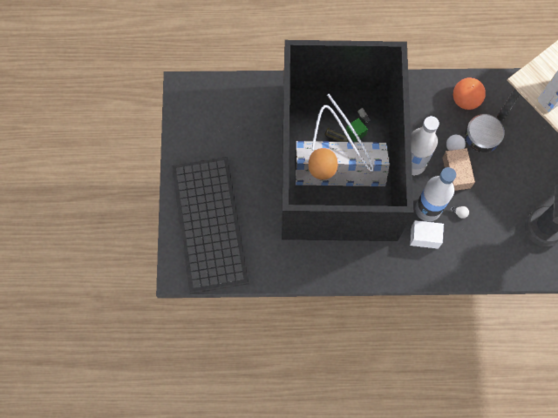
In this image, the depth of the bottle at [436, 195] is roughly one hundred seventy centimetres.
Measured in 3D, the distance from the box at [461, 168] to the bottle at [436, 195] is seventeen centimetres.
The point at [319, 97] sits one hundred ninety-three centimetres from the camera.
Straight-line distance, the cube at [358, 128] to the point at [126, 321]: one hundred eight centimetres.
Looking through the camera, the cube at [358, 128] is about one hundred eighty-seven centimetres away.
Looking through the camera, the box at [461, 168] is about one hundred eighty-four centimetres away.
The point at [194, 387] lies at roughly two hundred forty-seven centimetres from the camera.
